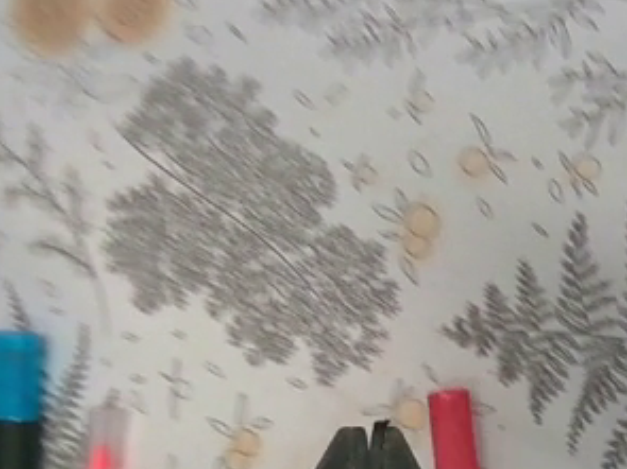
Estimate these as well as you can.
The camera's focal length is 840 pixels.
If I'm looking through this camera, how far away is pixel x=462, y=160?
258 millimetres

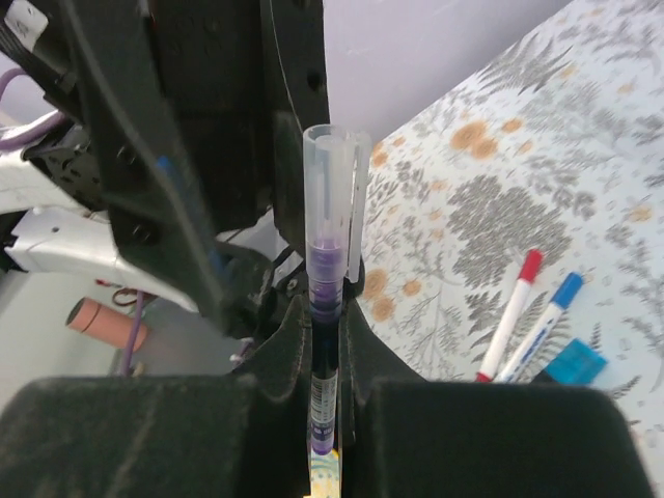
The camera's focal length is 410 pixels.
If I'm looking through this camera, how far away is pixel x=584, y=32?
468 millimetres

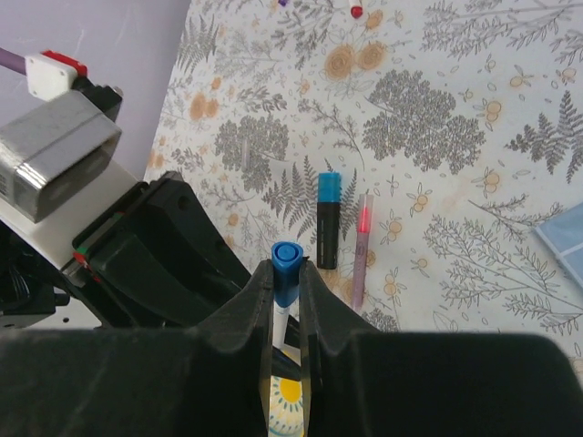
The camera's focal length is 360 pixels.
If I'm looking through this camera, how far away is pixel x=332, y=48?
410 millimetres

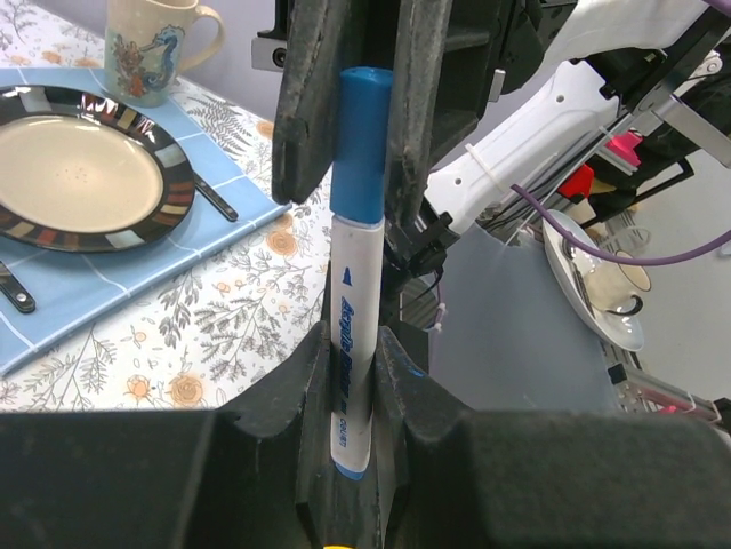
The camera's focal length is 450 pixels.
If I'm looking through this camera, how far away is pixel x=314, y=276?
546 millimetres

